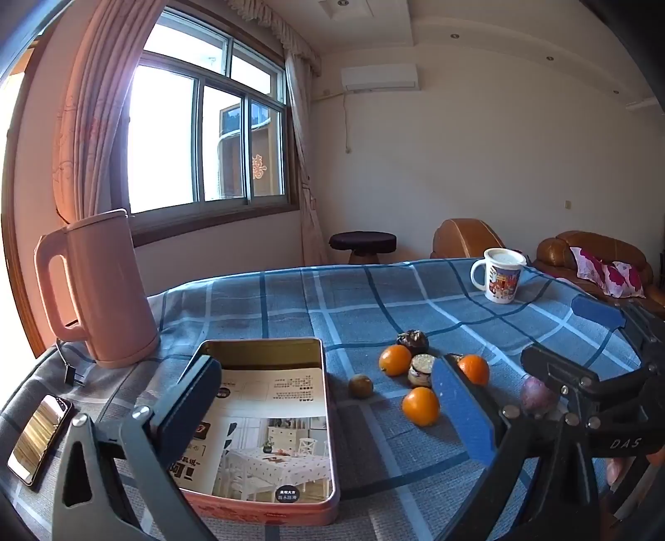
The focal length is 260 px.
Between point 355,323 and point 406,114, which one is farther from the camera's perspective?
point 406,114

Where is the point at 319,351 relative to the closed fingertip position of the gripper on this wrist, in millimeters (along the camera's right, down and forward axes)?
(-6, 43, 162)

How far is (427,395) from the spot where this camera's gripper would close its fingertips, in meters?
0.14

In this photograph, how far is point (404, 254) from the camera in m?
2.56

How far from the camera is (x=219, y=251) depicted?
148.8 cm

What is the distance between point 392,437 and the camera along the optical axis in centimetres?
19.9

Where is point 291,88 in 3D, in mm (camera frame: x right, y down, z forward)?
(-314, -1808, 1821)

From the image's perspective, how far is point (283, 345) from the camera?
29.3 centimetres

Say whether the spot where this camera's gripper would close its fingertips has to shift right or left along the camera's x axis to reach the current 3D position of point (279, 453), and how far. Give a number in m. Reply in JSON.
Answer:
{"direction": "left", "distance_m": 0.040}

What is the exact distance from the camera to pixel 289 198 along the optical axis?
233.5cm

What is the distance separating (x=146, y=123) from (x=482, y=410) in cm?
154.9

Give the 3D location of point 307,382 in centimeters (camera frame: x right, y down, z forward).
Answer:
(-2.1, 11.3, 28.1)

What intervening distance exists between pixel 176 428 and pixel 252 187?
2012 millimetres

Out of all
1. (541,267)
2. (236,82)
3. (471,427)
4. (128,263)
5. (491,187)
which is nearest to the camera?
(471,427)

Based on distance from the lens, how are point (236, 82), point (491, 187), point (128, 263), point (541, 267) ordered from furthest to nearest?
1. point (491, 187)
2. point (541, 267)
3. point (236, 82)
4. point (128, 263)

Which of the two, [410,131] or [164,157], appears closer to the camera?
[164,157]

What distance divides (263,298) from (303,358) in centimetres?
18.3

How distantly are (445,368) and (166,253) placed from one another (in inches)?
52.50

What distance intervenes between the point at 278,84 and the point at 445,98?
1.70 meters

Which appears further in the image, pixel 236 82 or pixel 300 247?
pixel 300 247

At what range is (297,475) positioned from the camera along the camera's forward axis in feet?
0.54

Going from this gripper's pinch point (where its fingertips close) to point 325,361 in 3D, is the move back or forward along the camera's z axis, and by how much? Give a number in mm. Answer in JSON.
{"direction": "forward", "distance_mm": 127}

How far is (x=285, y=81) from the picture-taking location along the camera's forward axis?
192.5cm

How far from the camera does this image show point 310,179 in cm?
242.2

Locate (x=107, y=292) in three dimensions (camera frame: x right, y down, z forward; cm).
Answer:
(-31.9, 1.1, 27.1)

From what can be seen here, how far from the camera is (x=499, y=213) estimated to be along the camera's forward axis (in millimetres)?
2054

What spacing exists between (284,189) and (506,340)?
2296mm
